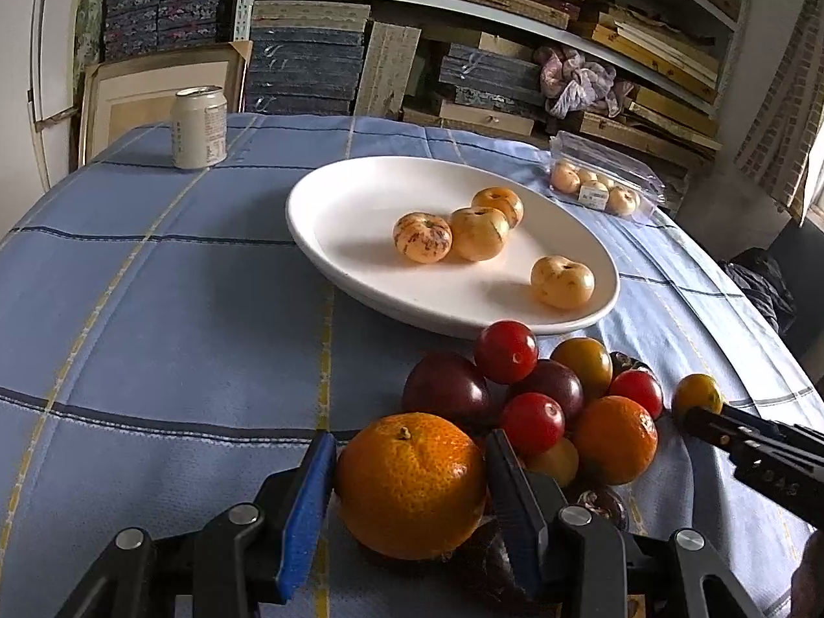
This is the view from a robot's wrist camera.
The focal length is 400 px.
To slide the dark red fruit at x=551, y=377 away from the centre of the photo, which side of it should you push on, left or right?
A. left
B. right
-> A. left
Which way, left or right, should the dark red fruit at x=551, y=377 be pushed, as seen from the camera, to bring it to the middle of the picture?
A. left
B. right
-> A. left
